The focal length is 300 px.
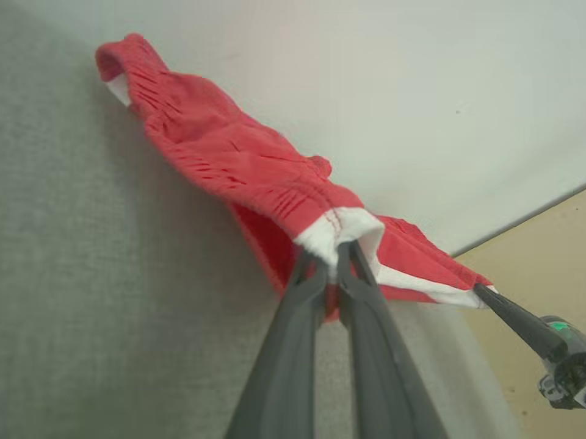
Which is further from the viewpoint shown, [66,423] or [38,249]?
[38,249]

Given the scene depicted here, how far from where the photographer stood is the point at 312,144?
0.53m

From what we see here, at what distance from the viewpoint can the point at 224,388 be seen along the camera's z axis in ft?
0.37

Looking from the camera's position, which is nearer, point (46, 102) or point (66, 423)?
point (66, 423)

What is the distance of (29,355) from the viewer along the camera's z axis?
3.12 inches

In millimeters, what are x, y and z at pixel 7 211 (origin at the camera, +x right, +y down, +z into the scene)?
(-90, -2, 97)

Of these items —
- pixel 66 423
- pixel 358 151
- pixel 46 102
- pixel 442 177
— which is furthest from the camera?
pixel 442 177

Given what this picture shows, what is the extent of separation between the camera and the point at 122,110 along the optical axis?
172mm

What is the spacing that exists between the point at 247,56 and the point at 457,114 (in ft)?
1.34

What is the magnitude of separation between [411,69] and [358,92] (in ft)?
0.30

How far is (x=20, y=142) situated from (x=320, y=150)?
0.47m

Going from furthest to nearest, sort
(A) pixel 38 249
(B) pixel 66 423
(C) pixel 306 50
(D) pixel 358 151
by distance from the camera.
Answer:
1. (D) pixel 358 151
2. (C) pixel 306 50
3. (A) pixel 38 249
4. (B) pixel 66 423

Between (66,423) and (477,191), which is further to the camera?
(477,191)

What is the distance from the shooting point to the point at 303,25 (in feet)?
1.23

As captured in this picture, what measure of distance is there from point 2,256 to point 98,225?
32 mm

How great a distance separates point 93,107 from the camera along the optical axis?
156 mm

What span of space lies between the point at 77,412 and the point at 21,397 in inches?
0.54

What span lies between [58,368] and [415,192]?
749 mm

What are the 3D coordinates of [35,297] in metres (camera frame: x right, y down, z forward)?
(-0.075, 0.023, 0.088)

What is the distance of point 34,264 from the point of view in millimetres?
93

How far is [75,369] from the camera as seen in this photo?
0.278 ft

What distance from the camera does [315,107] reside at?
1.550 ft

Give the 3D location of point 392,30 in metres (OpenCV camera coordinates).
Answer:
(0.140, -0.265, 0.406)
